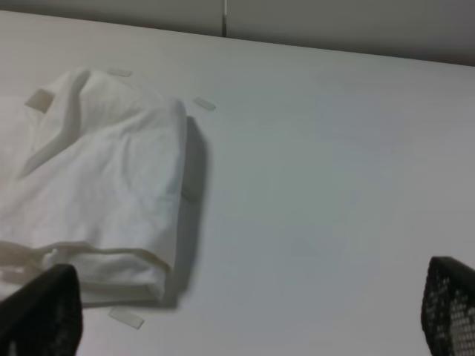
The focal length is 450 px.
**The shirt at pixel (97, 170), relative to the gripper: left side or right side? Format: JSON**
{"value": "left"}

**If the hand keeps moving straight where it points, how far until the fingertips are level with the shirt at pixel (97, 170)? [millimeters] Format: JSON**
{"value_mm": 266}

